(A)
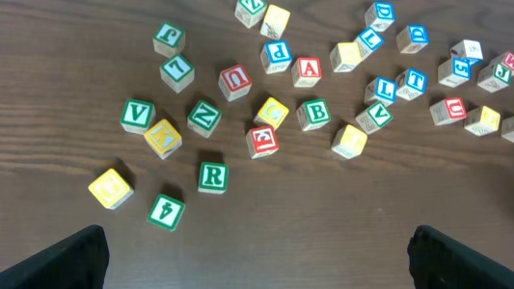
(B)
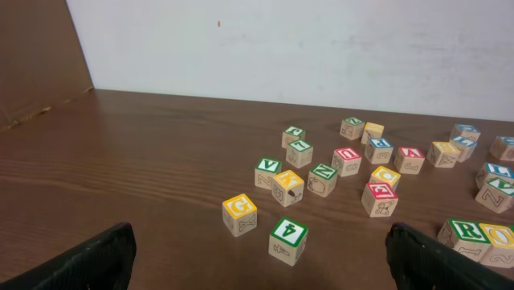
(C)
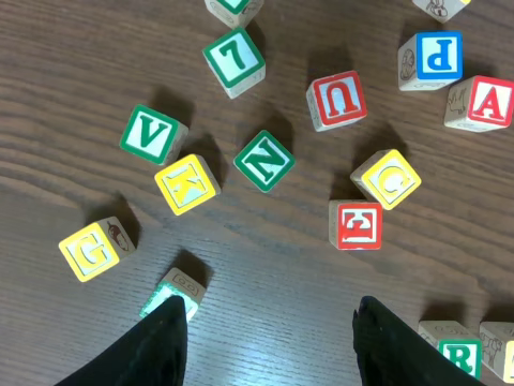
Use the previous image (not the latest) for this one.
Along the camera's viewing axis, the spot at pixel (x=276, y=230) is 0.265 metres out.
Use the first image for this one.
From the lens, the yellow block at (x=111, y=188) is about 0.320 metres away.
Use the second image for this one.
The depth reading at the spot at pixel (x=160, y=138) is 0.472 metres.
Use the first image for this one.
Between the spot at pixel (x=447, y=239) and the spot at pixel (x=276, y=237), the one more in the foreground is the spot at pixel (x=447, y=239).
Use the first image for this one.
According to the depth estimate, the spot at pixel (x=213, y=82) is 0.405 metres from the camera.
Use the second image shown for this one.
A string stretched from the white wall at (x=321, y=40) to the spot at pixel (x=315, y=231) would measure 0.402 metres.
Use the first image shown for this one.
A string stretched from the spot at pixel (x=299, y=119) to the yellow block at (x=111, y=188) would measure 0.238 metres.
